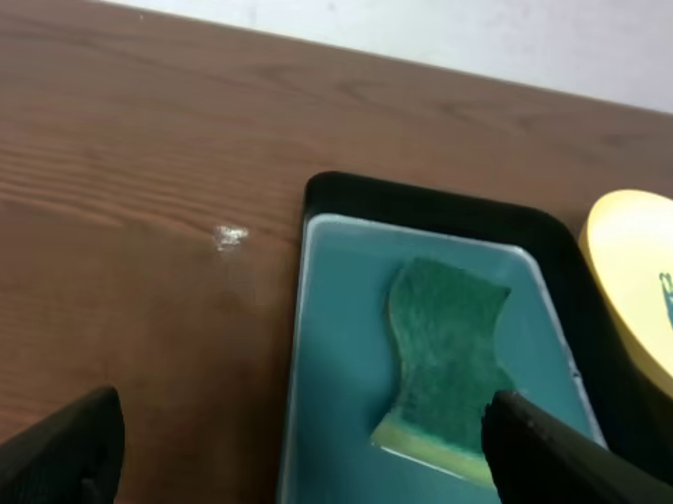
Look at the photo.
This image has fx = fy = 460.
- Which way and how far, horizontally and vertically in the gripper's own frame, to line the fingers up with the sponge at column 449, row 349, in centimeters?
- 7.7 centimeters right; 8.1 centimeters down
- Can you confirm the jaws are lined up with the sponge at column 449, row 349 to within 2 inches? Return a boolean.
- false
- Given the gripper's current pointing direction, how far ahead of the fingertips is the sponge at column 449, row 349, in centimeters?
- 12.4 centimeters
